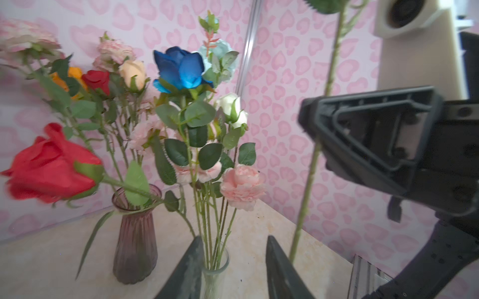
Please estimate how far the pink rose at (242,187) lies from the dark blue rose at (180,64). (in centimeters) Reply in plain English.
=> The estimated distance from the dark blue rose at (180,64) to the pink rose at (242,187) is 17 cm.
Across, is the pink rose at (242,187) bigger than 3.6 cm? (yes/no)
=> Yes
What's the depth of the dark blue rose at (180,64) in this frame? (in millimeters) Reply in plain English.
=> The dark blue rose at (180,64) has a depth from the camera of 184 mm.
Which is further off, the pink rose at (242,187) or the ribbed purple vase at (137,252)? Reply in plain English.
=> Of the pink rose at (242,187) and the ribbed purple vase at (137,252), the one with the larger depth is the ribbed purple vase.
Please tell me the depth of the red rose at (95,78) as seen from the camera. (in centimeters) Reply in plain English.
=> The red rose at (95,78) appears at a camera distance of 36 cm.
